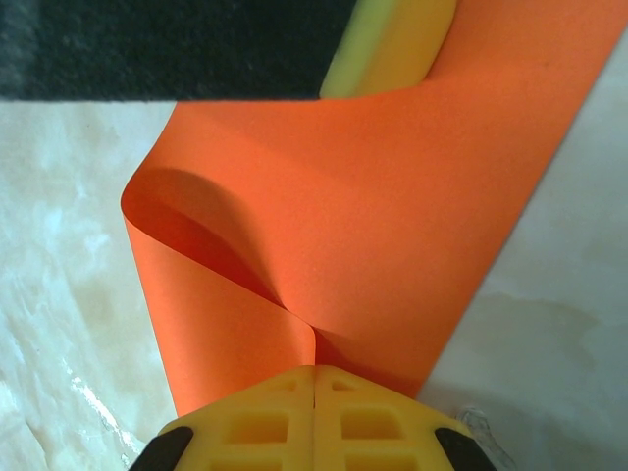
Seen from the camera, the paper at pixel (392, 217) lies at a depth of 8 centimetres.
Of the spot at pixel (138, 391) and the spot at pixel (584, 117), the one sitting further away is the spot at pixel (138, 391).
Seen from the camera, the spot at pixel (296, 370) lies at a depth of 9 centimetres.
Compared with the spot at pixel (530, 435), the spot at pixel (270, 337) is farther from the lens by 3 centimetres.
